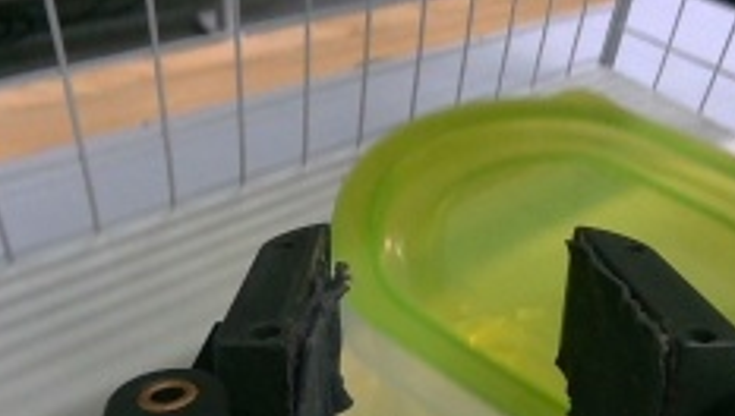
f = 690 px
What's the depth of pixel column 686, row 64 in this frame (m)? 0.382 m
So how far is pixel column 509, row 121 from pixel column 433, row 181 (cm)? 2.5 cm
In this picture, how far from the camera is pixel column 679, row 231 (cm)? 16.0 cm
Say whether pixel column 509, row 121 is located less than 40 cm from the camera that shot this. Yes
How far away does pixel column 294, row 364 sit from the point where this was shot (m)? 0.073 m
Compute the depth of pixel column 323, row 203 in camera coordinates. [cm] 23.6 cm
